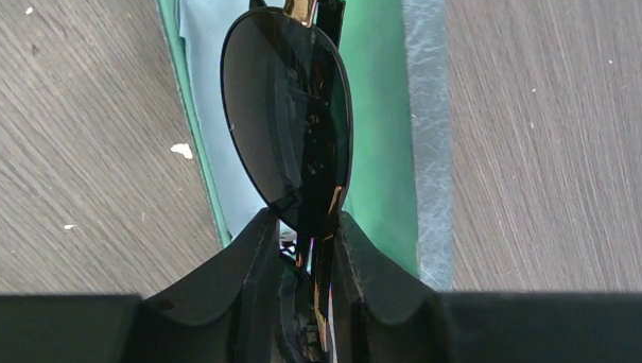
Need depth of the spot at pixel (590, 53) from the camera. 27.4cm
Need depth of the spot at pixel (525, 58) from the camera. 25.9cm
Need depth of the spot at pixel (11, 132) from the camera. 18.8cm
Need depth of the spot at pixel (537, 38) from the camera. 25.7cm
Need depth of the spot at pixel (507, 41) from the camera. 25.2cm
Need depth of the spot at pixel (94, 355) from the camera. 3.2cm
